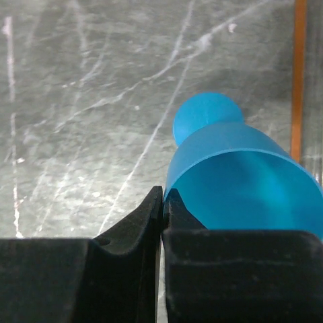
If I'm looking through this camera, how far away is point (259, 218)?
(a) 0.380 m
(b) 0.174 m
(b) 0.174 m
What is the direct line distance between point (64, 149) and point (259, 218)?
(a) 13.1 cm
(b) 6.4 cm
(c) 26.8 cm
(c) 26.8 cm
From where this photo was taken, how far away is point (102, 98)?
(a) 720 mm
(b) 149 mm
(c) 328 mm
(c) 328 mm
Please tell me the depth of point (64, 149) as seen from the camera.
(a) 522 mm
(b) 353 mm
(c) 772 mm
(b) 353 mm
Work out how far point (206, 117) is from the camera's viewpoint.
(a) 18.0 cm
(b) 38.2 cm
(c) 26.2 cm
(c) 26.2 cm
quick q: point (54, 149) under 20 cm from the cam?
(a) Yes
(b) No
(b) No
